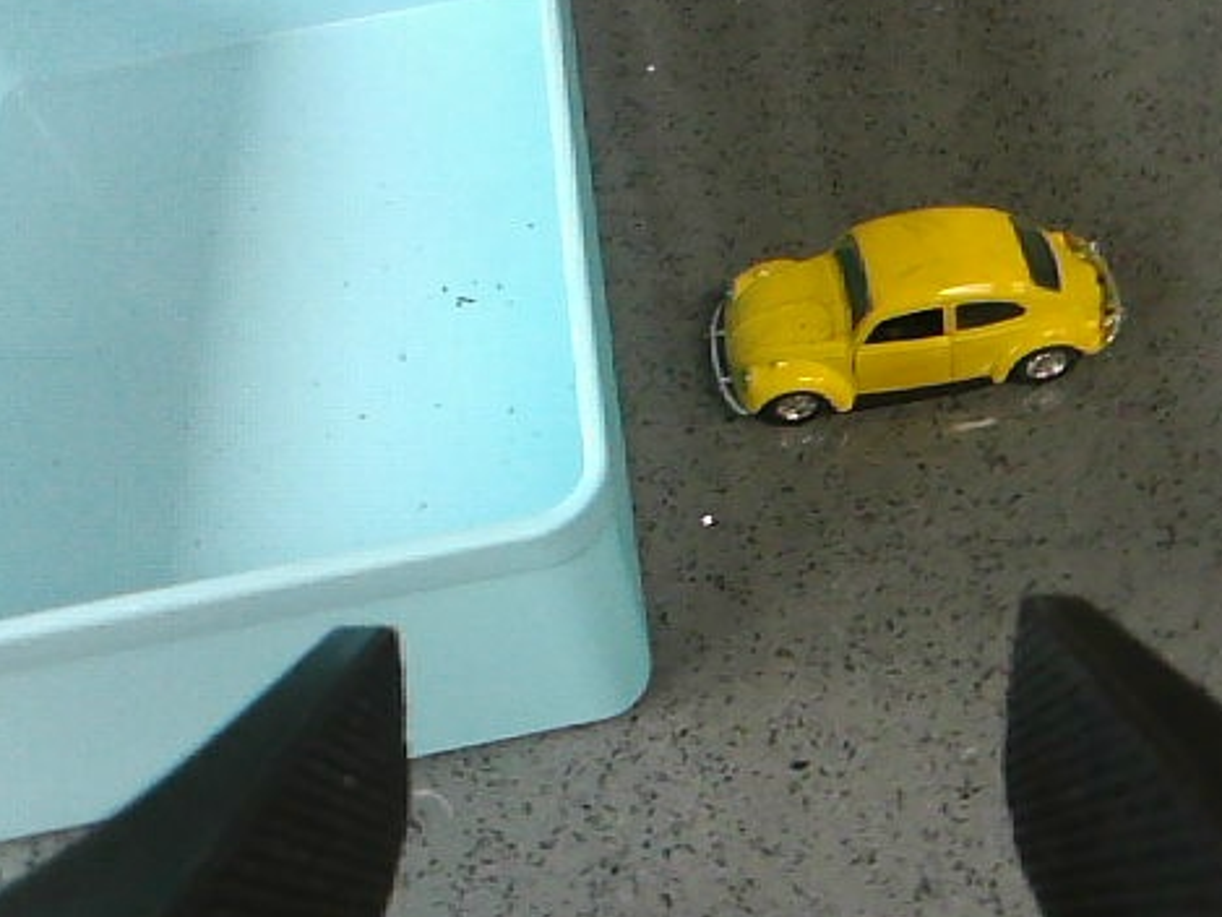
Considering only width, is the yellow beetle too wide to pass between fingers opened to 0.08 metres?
No.

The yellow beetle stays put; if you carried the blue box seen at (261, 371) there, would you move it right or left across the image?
Right.

